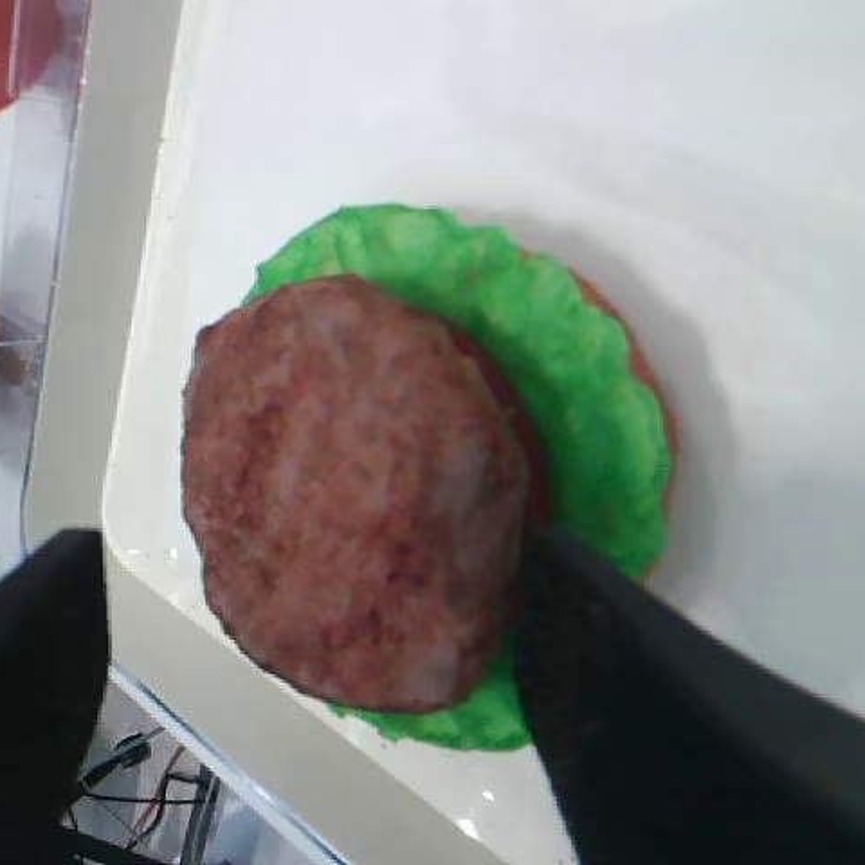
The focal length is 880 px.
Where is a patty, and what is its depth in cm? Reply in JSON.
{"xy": [357, 469], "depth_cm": 16.5}
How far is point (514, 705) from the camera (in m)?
0.179
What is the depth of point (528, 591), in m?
0.115
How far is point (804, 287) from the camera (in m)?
0.159
